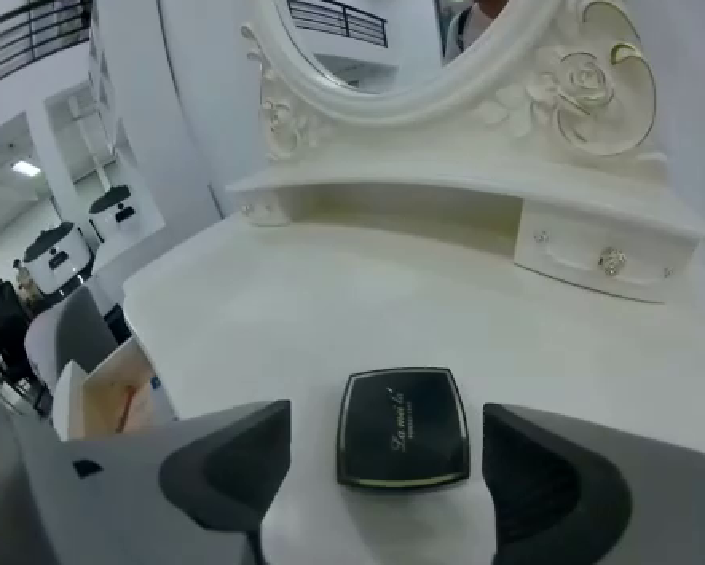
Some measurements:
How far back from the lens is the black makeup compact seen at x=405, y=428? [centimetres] 10.8
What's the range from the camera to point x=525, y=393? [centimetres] 12.0
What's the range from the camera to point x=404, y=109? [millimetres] 287
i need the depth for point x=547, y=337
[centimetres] 14.5
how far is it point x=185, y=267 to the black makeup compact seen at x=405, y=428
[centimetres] 47.3
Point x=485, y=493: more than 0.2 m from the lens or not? No.
